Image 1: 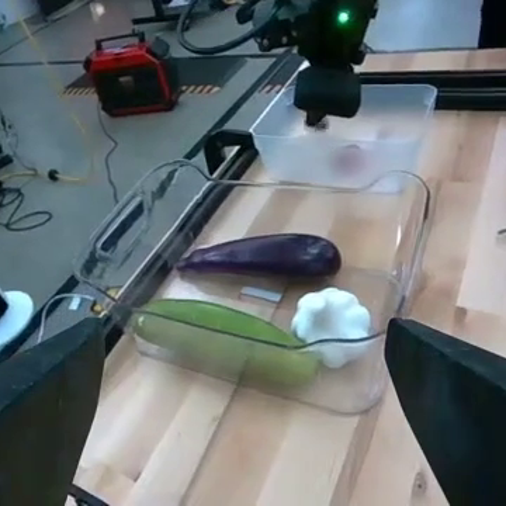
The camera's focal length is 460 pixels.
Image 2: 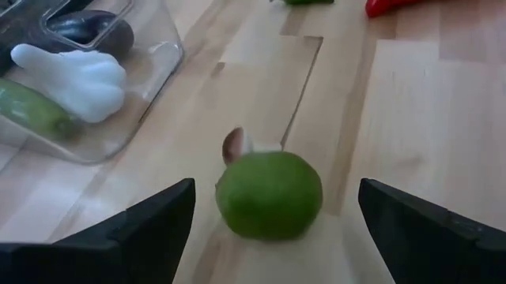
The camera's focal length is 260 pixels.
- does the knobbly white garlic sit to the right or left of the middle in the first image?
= right
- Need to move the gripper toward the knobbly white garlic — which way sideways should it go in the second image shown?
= left
